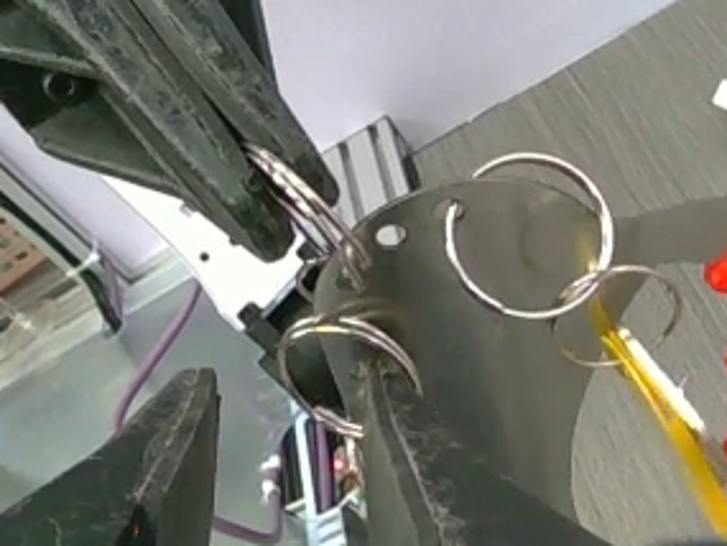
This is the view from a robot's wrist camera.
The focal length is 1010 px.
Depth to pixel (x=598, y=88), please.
approx. 74.7 centimeters
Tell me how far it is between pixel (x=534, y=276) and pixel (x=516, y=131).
approx. 62.9 centimeters
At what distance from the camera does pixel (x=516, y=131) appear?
approx. 76.7 centimeters
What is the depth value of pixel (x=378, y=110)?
approx. 86.3 centimeters
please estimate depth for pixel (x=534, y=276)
approx. 15.4 centimeters
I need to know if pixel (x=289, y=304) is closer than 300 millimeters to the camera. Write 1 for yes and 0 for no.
0
